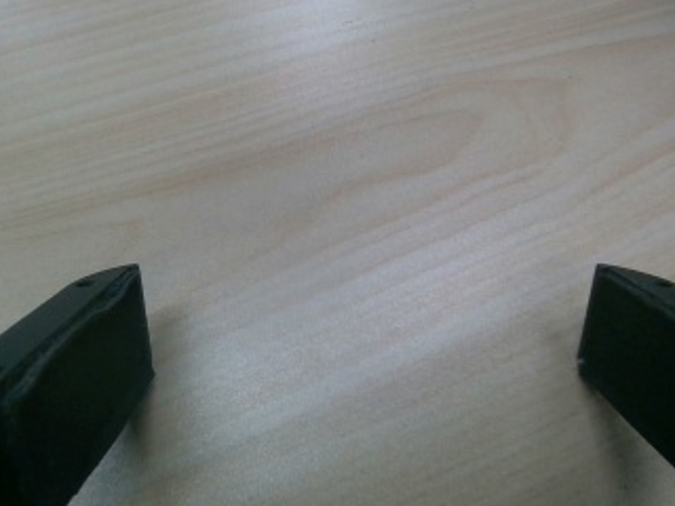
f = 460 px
Q1. How far into the scene is pixel [346, 209], counting from the camera in cm?
A1. 11.7

Q2. By how much does the camera's distance to pixel [393, 445] exceed its distance to pixel [79, 342] in cm?
A2. 3.4

Q3. distance pixel [646, 351] and pixel [256, 129]
[cm]
A3. 10.3

Q4. Roughly how far is pixel [287, 121] from pixel [393, 445] in the actual scene in cm?
A4. 8.8

Q5. Along the viewing direction, how far away is pixel [256, 129] in cm?
A5. 12.8

